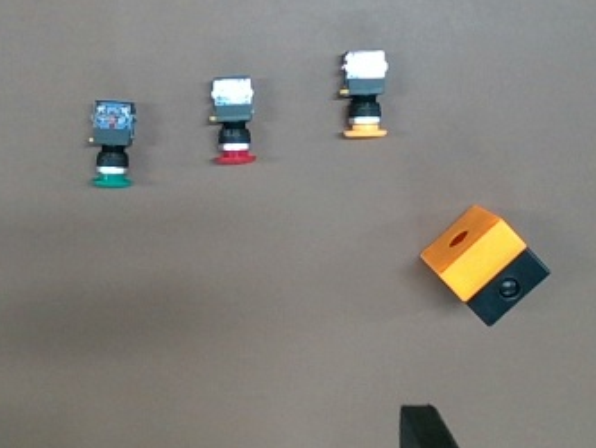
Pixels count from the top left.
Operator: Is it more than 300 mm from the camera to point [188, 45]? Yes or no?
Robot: Yes.
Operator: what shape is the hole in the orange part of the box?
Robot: round, looks oval from here
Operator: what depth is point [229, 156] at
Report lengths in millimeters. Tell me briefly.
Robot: Maybe 627 mm.
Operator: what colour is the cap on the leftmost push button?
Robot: green
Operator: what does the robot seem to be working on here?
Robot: probably assembling a push button box
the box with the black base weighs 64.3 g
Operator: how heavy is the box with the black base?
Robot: 64.3 g
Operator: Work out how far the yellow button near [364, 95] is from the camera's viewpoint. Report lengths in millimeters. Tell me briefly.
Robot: The depth is 629 mm.
